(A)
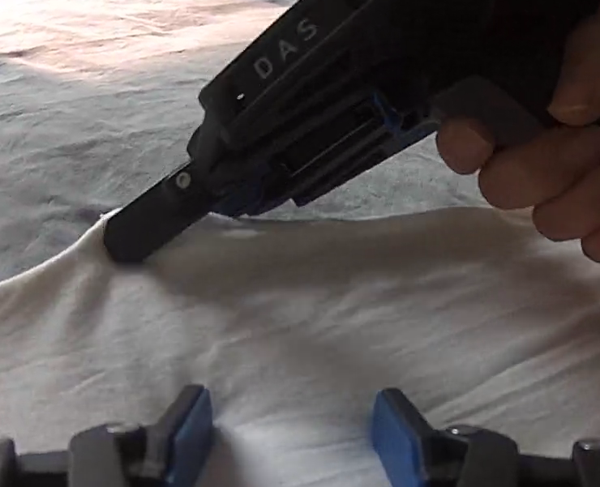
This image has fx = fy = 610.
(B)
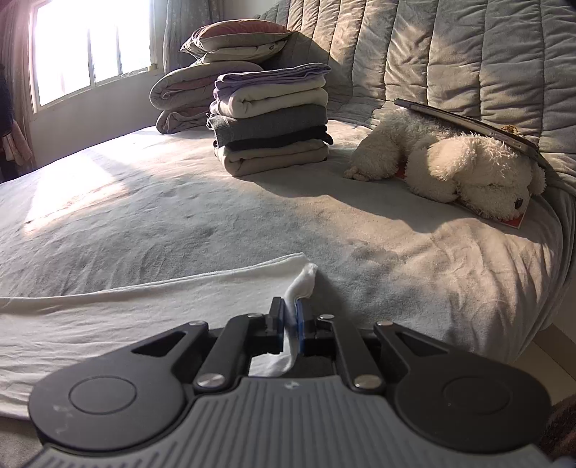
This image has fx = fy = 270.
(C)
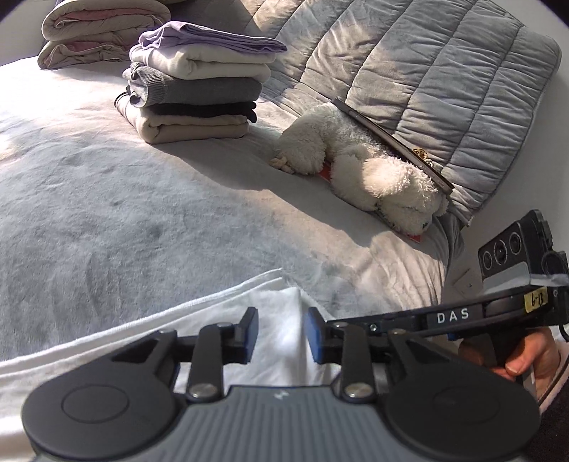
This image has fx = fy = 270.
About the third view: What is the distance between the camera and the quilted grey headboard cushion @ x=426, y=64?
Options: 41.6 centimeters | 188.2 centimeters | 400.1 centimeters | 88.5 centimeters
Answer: 41.6 centimeters
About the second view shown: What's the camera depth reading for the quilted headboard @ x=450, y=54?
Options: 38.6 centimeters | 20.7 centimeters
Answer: 38.6 centimeters
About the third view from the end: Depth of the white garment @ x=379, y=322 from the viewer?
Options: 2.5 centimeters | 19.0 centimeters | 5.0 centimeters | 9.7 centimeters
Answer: 19.0 centimeters
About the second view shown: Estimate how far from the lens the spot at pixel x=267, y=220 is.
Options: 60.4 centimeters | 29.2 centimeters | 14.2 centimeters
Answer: 29.2 centimeters
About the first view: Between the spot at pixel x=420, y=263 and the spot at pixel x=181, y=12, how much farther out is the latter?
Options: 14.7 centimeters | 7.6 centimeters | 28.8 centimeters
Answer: 28.8 centimeters
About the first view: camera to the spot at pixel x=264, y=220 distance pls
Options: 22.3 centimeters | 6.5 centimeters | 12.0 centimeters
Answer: 22.3 centimeters
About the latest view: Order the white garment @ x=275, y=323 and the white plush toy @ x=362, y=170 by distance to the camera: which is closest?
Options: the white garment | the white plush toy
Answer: the white garment
